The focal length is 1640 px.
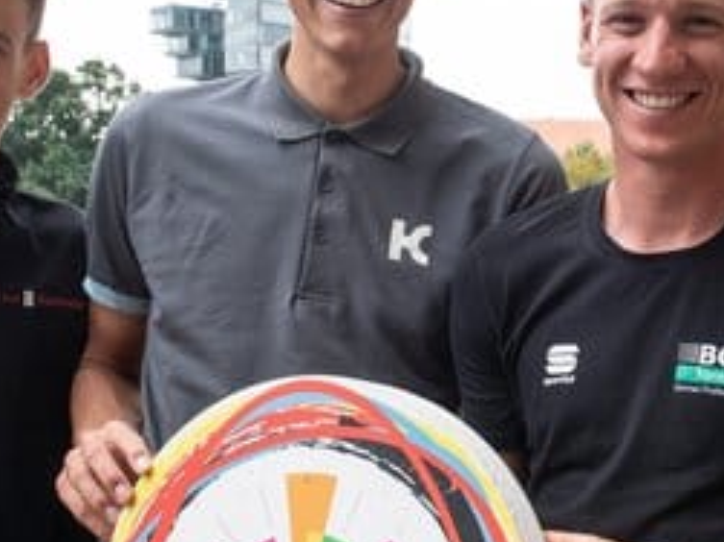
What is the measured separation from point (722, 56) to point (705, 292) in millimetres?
334

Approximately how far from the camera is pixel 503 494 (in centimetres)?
212

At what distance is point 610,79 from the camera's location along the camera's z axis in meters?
2.30

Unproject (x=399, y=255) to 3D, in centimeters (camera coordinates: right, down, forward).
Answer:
(6, -3, 282)

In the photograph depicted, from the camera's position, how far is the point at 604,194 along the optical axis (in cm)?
250

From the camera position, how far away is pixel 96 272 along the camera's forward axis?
10.5 ft

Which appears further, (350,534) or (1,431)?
(1,431)

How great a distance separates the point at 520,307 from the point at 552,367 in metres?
0.13

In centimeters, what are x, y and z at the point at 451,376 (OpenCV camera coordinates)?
(15, 18, 279)

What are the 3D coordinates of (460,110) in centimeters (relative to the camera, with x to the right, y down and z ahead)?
(18, -29, 300)

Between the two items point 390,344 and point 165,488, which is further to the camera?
point 390,344

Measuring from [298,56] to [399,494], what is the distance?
1117 millimetres

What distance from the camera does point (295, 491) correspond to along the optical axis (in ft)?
7.37

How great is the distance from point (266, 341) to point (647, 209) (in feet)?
2.56

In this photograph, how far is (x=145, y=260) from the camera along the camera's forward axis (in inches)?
120

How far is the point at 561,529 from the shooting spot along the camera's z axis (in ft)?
7.68

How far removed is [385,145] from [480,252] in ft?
1.45

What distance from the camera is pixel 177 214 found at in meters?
2.99

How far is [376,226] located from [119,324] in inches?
24.7

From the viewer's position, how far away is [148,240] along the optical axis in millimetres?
3034

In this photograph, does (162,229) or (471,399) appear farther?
(162,229)
